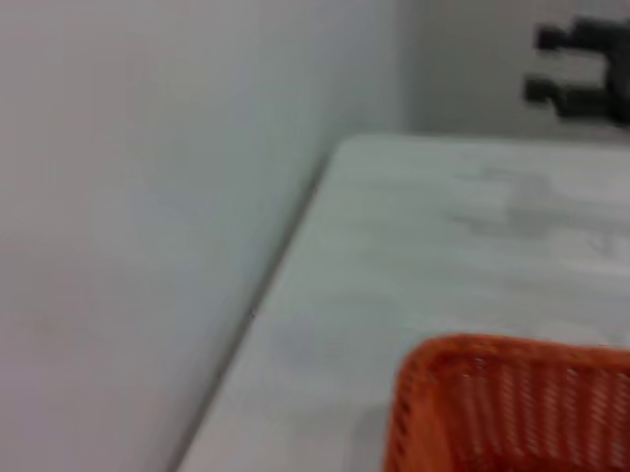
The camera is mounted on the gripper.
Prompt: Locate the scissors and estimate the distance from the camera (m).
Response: no scissors visible

Prompt: I need to know which is nearer the camera, point (404, 344) or the basket at (493, 412).
Response: the basket at (493, 412)

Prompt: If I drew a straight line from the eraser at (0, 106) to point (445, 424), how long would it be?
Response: can't see any eraser

